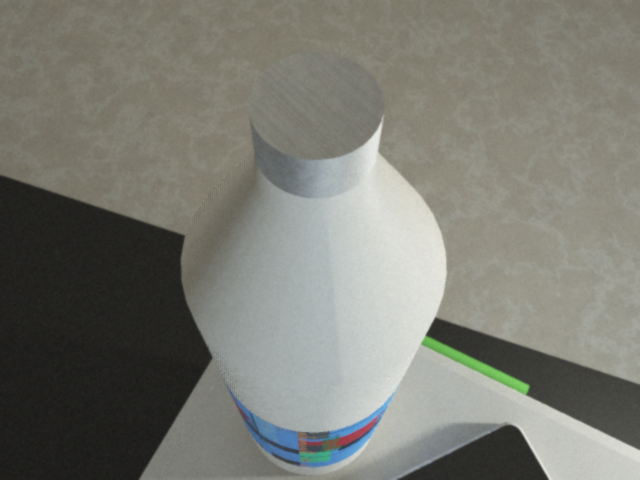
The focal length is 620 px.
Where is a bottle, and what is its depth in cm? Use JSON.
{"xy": [313, 266], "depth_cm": 16.1}
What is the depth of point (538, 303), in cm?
154.0
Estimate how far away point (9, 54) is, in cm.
187.5
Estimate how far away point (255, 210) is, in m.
0.160
